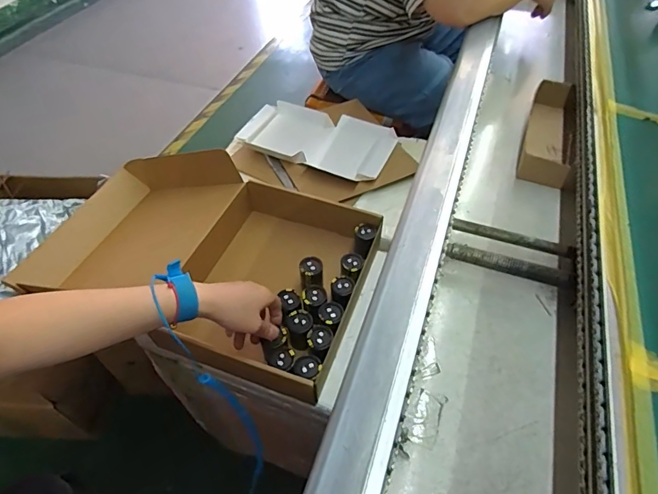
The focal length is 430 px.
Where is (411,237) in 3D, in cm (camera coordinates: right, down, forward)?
(8.1, -0.9, 42.3)

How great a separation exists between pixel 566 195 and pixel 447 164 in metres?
0.247

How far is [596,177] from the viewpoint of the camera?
49.8cm

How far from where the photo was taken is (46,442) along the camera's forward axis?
3.268 feet

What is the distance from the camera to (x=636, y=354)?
0.336 m

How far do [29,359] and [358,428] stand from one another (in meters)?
0.289

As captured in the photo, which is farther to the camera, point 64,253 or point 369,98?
point 369,98

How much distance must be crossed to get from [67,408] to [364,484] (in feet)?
2.968

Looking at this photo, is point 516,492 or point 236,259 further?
point 236,259

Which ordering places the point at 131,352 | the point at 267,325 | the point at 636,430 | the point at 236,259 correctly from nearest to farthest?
the point at 636,430, the point at 267,325, the point at 236,259, the point at 131,352

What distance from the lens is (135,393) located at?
104.7 cm

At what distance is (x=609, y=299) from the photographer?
38.6cm

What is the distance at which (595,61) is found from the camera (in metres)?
0.660

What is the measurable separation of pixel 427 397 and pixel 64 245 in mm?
661

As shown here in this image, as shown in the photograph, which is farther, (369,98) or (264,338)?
(369,98)

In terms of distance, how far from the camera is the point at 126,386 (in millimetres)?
1020

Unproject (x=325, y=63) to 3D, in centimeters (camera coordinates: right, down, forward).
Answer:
(-0.7, -44.8, 105.0)

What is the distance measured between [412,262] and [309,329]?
8.62 inches

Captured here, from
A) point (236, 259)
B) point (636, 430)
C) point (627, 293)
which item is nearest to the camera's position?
point (636, 430)

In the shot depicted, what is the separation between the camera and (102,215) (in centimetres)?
79.5

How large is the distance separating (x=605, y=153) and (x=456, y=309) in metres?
0.259

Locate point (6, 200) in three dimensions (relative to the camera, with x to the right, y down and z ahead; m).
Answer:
(-0.751, -0.109, 1.013)

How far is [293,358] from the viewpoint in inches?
21.48
